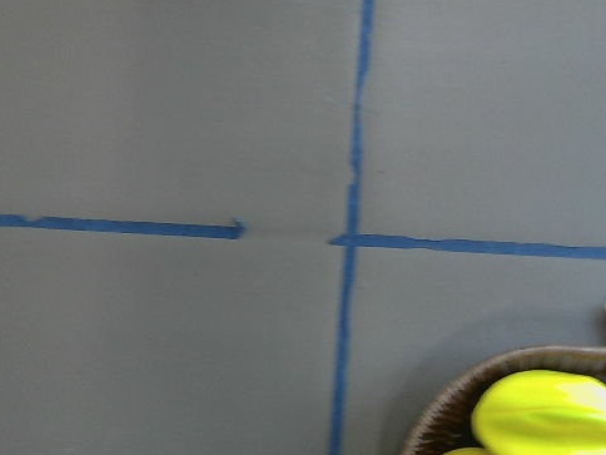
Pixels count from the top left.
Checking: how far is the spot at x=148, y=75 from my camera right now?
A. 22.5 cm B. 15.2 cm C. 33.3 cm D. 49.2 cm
D.
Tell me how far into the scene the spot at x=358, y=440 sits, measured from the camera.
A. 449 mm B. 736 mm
A.
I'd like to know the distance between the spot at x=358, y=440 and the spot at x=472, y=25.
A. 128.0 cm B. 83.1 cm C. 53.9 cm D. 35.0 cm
D.
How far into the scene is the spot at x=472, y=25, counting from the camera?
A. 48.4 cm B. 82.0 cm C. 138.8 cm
A.
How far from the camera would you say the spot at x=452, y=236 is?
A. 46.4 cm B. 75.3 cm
A.
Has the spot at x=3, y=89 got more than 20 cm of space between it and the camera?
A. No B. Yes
B.
